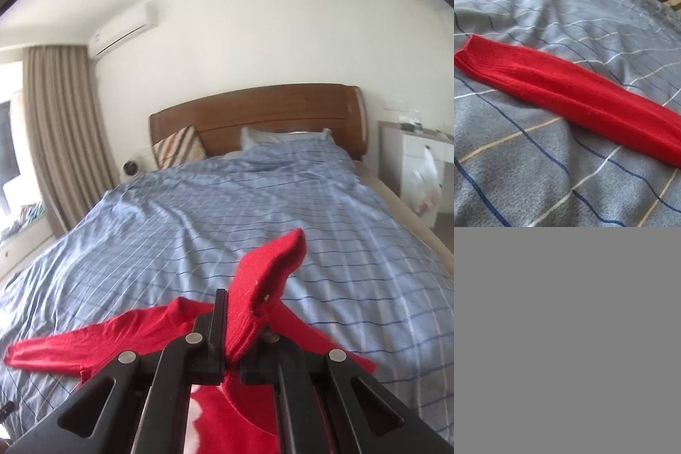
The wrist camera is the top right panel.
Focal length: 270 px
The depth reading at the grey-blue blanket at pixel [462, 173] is 0.119 m.
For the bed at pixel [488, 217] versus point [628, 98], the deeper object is point [628, 98].
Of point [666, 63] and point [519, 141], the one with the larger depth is point [666, 63].
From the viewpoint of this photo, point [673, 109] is 0.310 m away.
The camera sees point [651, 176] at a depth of 0.184 m.
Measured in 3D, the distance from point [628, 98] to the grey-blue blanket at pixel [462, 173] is 0.186 m.
